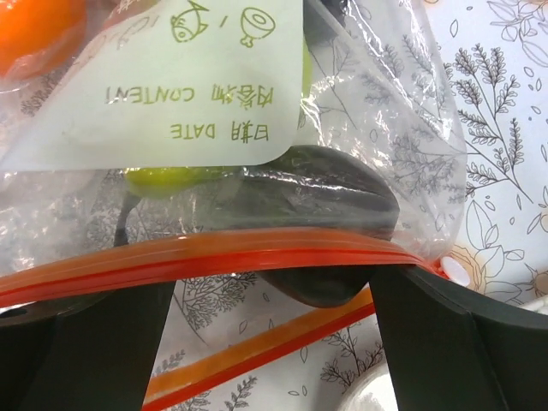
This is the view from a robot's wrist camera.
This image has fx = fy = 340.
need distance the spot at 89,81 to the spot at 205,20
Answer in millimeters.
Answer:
Roughly 40 millimeters.
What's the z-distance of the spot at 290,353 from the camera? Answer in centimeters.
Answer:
16.3 centimeters.
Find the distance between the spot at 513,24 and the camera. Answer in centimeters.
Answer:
Close to 18.4 centimeters.
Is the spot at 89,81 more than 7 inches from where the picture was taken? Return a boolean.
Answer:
false
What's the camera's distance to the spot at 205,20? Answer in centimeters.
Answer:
9.9 centimeters, roughly.
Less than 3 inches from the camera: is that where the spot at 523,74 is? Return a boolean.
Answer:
false
